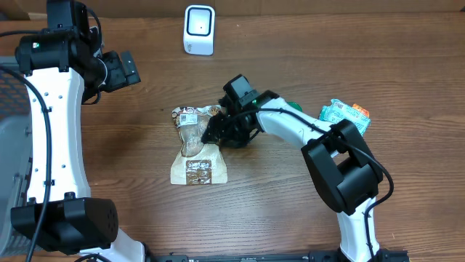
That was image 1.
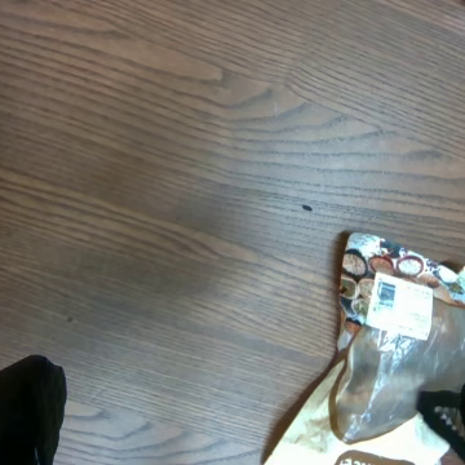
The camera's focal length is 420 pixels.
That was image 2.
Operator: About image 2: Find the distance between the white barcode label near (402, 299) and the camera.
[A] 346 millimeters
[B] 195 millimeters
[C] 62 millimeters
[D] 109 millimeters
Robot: [A] 346 millimeters
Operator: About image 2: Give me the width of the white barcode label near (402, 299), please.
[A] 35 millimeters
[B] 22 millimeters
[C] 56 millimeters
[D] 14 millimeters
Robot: [C] 56 millimeters
